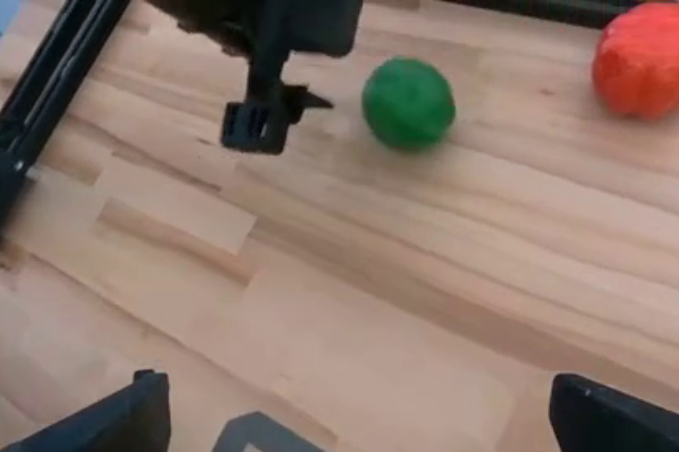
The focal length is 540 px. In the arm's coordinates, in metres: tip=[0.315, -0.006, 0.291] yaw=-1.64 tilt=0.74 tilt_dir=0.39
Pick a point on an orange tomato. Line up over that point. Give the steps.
Orange tomato: at (656, 48)
Where the gripper would land: (494, 444)
Offset right in the picture ≈ 0.131 m
Offset up in the picture ≈ 0.253 m
Picture right, in the arm's axes = (cos(yaw), sin(yaw)) = (cos(-1.64), sin(-1.64)) = (-0.069, -0.998)
Picture up, in the arm's axes = (-sin(yaw), cos(yaw)) = (0.998, -0.069)
Move = offset right × picture right + offset up × picture up = 0.131 × (-0.069, -0.998) + 0.253 × (0.998, -0.069) = (0.243, -0.148) m
New position = tip + move = (0.315, -0.006) + (0.243, -0.148) = (0.558, -0.154) m
Distance to move = √(0.243² + (-0.148)²) = 0.285 m
Already lined up (within 0.02 m)? 0.285 ≥ 0.02, so no
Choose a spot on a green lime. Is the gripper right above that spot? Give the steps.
Green lime: at (409, 105)
Where the gripper would land: (494, 444)
Offset right in the picture ≈ -0.037 m
Offset up in the picture ≈ 0.252 m
Picture right, in the arm's axes = (cos(yaw), sin(yaw)) = (cos(-1.64), sin(-1.64)) = (-0.069, -0.998)
Picture up, in the arm's axes = (-sin(yaw), cos(yaw)) = (0.998, -0.069)
Move = offset right × picture right + offset up × picture up = -0.037 × (-0.069, -0.998) + 0.252 × (0.998, -0.069) = (0.254, 0.020) m
New position = tip + move = (0.315, -0.006) + (0.254, 0.020) = (0.569, 0.014) m
Distance to move = √(0.254² + 0.020²) = 0.255 m
Lined up (within 0.02 m)? 0.255 ≥ 0.02, so no
